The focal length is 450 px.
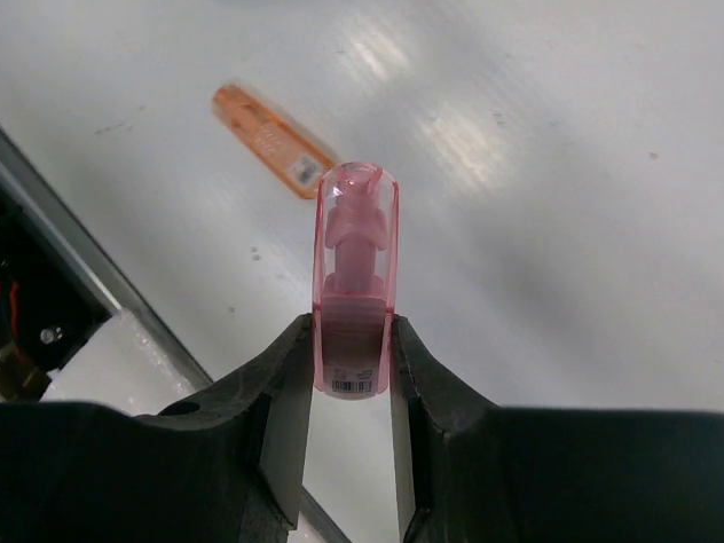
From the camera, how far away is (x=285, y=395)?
0.297 ft

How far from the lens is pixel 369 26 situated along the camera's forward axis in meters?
0.242

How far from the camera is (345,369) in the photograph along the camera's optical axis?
0.142 meters

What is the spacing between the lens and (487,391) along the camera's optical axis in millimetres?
255

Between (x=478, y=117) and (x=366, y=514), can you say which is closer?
(x=478, y=117)

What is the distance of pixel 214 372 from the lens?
299 mm

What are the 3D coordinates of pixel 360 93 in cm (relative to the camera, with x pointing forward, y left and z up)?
(24.8, 0.1, 9.9)

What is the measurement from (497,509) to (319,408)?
26.4 centimetres

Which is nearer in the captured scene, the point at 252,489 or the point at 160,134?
the point at 252,489

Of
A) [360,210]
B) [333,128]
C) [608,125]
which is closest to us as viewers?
[360,210]

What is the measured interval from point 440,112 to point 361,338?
6.03 inches

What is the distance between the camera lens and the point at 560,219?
233 millimetres

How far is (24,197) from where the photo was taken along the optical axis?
312mm

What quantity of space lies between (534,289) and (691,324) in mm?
79

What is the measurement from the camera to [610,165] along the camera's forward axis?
223 millimetres

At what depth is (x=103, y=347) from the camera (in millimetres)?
309

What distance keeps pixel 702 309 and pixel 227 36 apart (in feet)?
0.983

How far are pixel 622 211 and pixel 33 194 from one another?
371mm

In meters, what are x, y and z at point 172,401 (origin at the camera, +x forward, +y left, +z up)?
(0.304, 0.128, -0.088)

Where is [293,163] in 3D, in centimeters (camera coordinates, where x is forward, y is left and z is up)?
(25.0, 3.8, 6.0)

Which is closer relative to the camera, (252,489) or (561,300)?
(252,489)

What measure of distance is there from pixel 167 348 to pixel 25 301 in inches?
4.35

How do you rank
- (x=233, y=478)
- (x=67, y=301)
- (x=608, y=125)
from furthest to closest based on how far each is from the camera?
(x=67, y=301) → (x=608, y=125) → (x=233, y=478)
